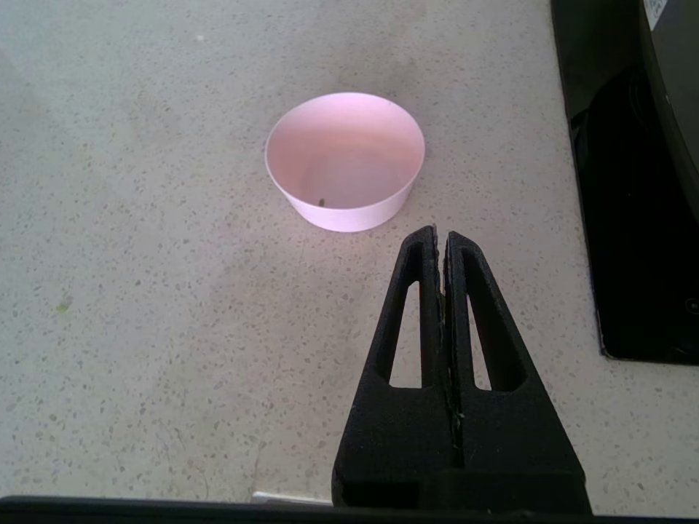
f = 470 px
What is the depth value of the surface at (x=331, y=36)?
A) 337 mm B) 233 mm C) 487 mm D) 706 mm
C) 487 mm
What distance separates the surface at (x=136, y=220) from the camera?
A) 666 mm B) 370 mm
B) 370 mm
Which one is farther, camera-wise: the surface at (x=146, y=78) or the surface at (x=122, y=199)?
A) the surface at (x=146, y=78) B) the surface at (x=122, y=199)
A) the surface at (x=146, y=78)
Q: distance between the surface at (x=122, y=199) and the surface at (x=136, y=220)?
A) 27 mm B) 14 mm
A) 27 mm
Estimate the camera's range to the surface at (x=227, y=359).
A) 142 mm B) 304 mm C) 1396 mm D) 652 mm
B) 304 mm
Roughly how far is the surface at (x=146, y=78) from the surface at (x=502, y=219) in the actual scene?
A) 358 mm B) 179 mm C) 90 mm
A) 358 mm
camera to the surface at (x=477, y=144) distance pls
A) 195 mm B) 394 mm C) 97 mm
B) 394 mm
How far is the surface at (x=502, y=219) from where the picture was taken?
A) 212 mm B) 351 mm
B) 351 mm
